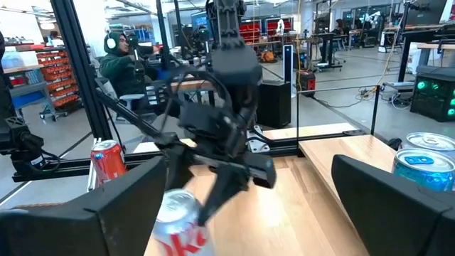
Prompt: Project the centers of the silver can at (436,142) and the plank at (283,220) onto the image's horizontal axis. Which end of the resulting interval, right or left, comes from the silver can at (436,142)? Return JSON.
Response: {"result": "right"}

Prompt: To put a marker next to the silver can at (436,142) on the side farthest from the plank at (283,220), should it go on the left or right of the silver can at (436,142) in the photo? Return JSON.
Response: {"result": "right"}

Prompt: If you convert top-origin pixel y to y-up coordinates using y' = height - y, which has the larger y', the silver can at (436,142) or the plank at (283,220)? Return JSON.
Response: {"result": "the silver can"}

